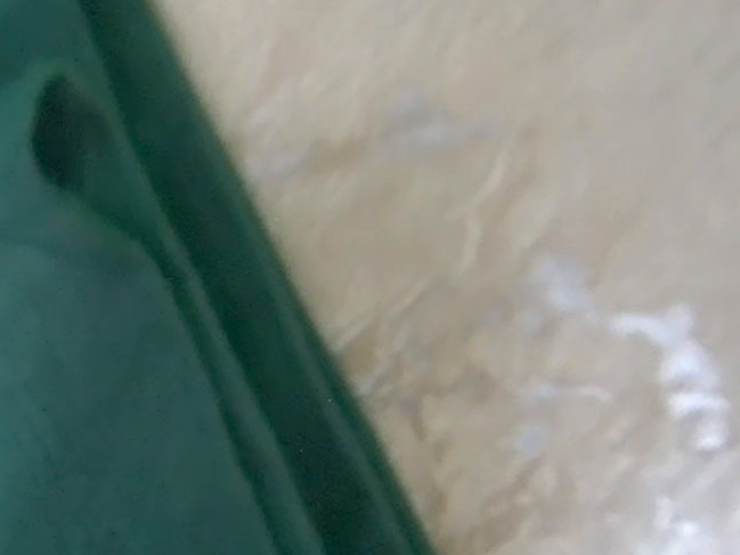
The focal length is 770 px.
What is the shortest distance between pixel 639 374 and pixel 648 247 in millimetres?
11

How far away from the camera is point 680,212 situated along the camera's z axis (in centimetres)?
7.9

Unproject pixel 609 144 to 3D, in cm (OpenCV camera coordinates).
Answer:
(1.8, -1.0, 7.8)

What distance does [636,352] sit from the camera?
81 mm

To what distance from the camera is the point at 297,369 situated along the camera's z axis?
7.9 cm

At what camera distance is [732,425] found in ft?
0.271

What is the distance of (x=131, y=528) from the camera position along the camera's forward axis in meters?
0.078

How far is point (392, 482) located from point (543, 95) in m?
0.036

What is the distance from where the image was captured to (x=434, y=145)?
7.8cm

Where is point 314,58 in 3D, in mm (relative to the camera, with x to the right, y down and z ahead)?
(-6, -19, 76)

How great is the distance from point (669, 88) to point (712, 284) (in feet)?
0.053

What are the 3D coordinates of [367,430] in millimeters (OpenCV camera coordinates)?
(-1, 15, 83)

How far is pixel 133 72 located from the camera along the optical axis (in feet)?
0.244

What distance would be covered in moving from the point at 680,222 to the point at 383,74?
1.08 inches

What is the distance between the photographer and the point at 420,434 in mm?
83

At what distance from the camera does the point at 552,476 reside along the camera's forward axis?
8.4cm

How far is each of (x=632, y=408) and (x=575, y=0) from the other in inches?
1.34
